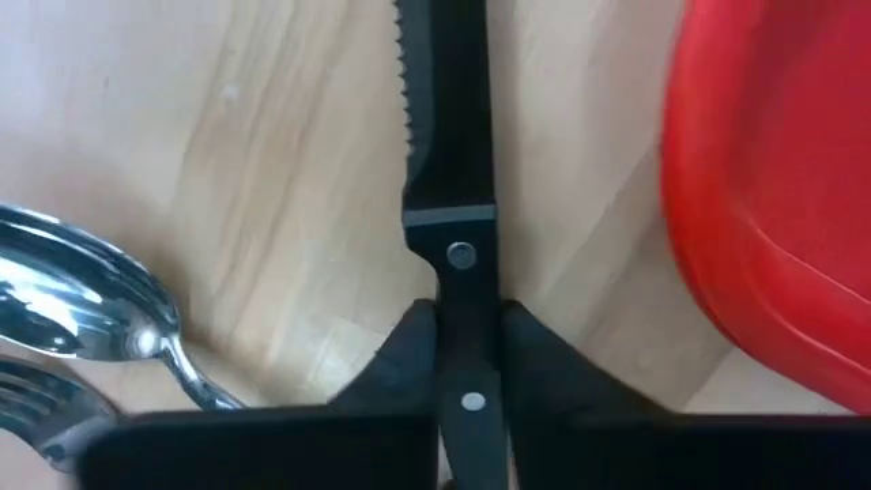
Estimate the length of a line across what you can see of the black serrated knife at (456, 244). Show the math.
Real size ~ 1.8 cm
Edges: (408, 247), (497, 242)
Size in pixels = sqrt((497 - 408)**2 + (247 - 242)**2) = 89 px
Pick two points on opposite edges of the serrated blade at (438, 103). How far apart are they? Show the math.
Real size ~ 1.5 cm
Edges: (406, 105), (488, 102)
Size in pixels = sqrt((488 - 406)**2 + (105 - 102)**2) = 82 px
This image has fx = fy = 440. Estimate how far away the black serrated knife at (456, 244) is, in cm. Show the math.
Distance = focal length * real size / size in pixels = 440 * 1.8 / 89 = 8.9 cm
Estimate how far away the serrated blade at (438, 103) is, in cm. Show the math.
Distance = focal length * real size / size in pixels = 440 * 1.5 / 82 = 8.0 cm
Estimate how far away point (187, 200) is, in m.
0.090
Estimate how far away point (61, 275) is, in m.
0.087
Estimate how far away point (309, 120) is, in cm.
8.5
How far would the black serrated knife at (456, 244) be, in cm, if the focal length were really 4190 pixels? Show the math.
Distance = focal length * real size / size in pixels = 4190 * 1.8 / 89 = 84.7 cm
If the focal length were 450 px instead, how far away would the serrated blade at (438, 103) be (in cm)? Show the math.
Distance = focal length * real size / size in pixels = 450 * 1.5 / 82 = 8.2 cm
